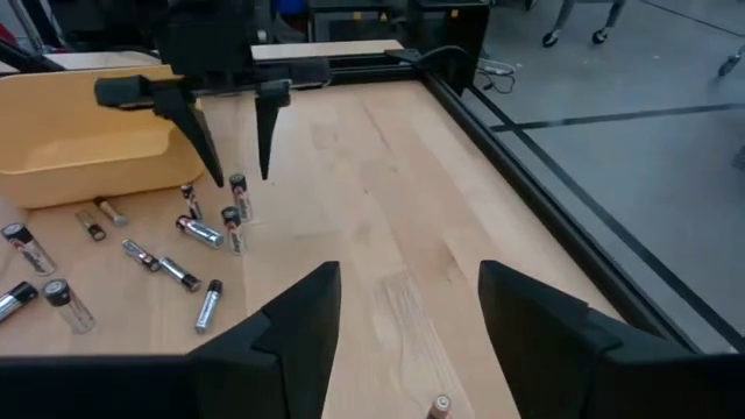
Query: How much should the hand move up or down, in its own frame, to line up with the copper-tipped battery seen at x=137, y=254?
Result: down 9.4 centimeters
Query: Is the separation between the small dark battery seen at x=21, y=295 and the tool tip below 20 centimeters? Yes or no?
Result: no
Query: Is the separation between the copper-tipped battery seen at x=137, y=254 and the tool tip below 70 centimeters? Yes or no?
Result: yes
